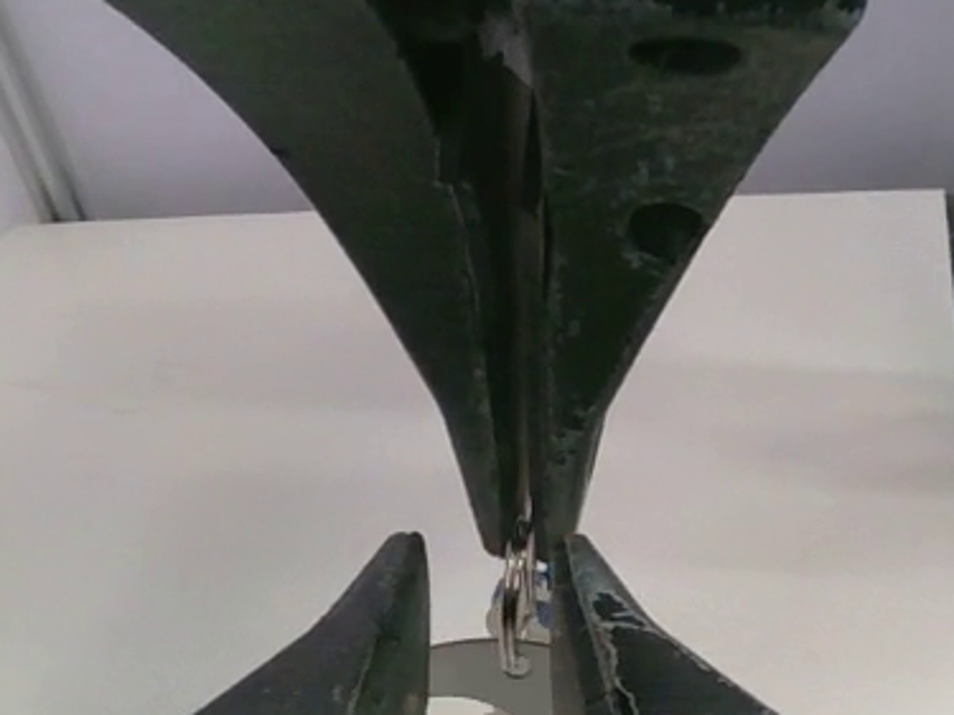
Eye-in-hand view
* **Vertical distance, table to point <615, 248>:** 26.3cm
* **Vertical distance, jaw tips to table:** 21.5cm
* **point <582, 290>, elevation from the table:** 25.8cm
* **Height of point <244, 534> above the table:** 0.0cm
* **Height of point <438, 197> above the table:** 27.2cm
